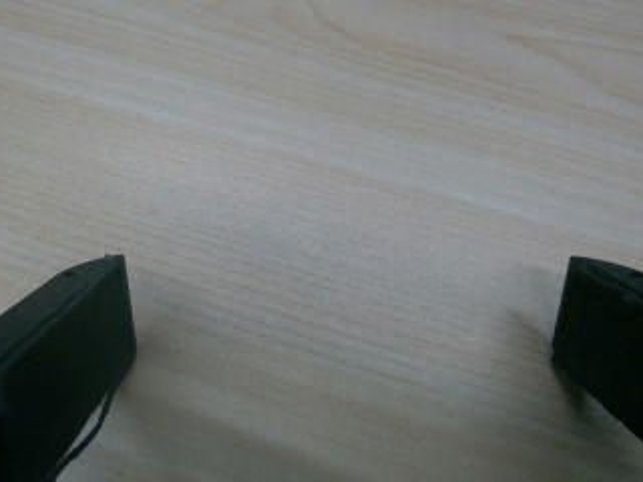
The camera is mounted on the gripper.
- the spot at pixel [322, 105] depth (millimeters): 131
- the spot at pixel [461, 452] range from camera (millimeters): 90
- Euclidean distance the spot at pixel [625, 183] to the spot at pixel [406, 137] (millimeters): 61
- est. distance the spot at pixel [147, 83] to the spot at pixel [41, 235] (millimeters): 57
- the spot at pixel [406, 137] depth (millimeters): 127
